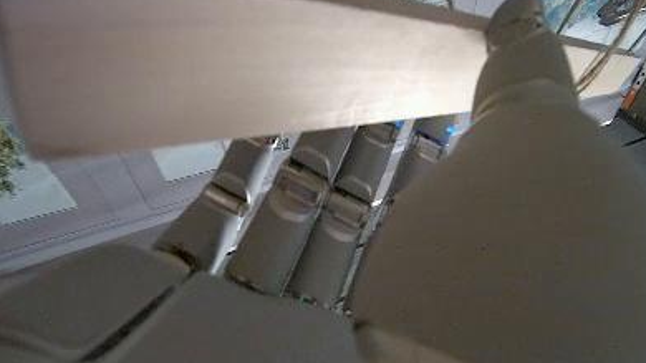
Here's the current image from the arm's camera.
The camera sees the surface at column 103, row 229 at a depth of 74 cm.
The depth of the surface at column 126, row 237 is 77 cm.
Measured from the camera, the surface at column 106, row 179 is 68 cm away.
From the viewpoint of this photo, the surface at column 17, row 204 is 66 cm away.
